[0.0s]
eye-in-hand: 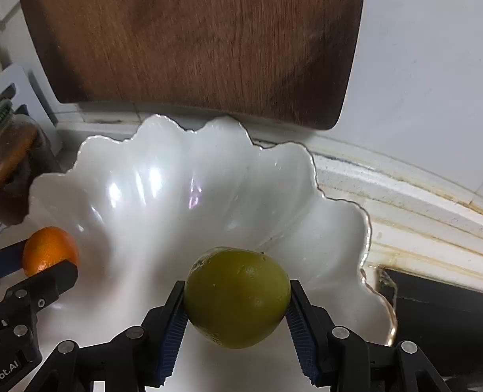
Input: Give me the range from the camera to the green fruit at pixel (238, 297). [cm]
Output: 8.4 centimeters
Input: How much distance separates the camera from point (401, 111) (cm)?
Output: 13.5 centimeters
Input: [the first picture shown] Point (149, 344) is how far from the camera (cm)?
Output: 6.4 centimeters
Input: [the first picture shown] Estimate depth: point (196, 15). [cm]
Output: 10.3 centimeters
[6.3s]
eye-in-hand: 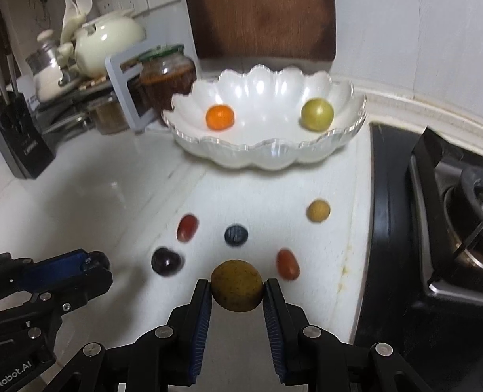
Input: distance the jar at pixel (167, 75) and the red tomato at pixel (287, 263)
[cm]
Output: 34.5 centimeters
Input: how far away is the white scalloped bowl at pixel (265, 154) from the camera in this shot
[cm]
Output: 23.9 centimeters
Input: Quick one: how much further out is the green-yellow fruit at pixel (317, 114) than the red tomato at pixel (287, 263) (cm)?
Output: 12.1 centimeters
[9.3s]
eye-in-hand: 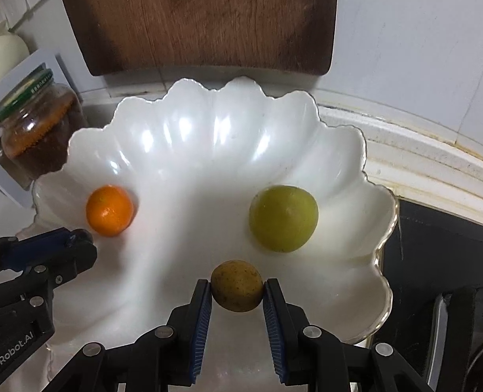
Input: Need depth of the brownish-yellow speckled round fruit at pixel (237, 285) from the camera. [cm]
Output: 10.7 centimeters
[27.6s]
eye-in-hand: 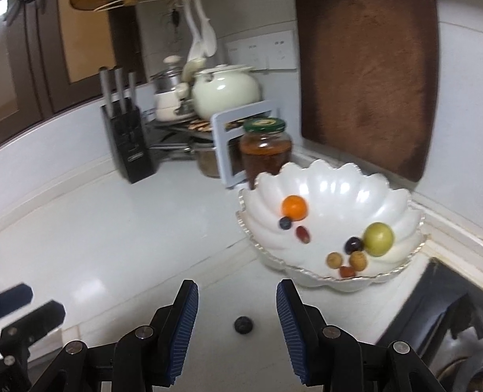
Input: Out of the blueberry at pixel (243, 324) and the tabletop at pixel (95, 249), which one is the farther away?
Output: The tabletop
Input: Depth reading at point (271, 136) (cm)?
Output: 43.1 centimeters
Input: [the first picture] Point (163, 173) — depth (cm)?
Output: 20.1 centimeters
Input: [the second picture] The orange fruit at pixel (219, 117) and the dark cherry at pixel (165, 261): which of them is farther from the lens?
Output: The orange fruit
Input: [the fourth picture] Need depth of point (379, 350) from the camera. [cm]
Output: 6.4 centimeters
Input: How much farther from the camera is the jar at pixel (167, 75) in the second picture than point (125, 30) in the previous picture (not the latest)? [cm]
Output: 18.0 centimeters
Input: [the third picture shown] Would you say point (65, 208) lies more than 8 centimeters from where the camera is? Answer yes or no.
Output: Yes
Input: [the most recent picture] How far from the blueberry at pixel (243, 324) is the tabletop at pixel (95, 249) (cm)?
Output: 32.9 centimeters
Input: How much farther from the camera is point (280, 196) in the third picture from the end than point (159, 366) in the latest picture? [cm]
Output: 21.0 centimeters
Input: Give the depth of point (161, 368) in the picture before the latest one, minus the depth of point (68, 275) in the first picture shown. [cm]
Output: -5.9 centimeters
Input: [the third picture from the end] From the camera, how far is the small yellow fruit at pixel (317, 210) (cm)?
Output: 22.6 centimeters
